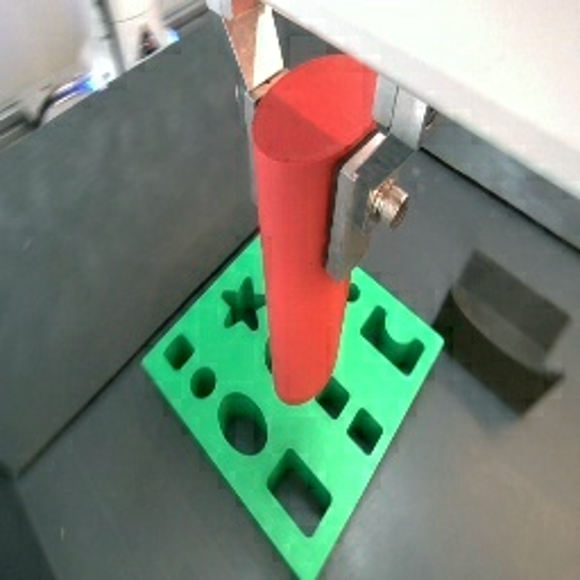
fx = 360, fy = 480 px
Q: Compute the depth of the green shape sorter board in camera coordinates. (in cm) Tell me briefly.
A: Roughly 34.9 cm.
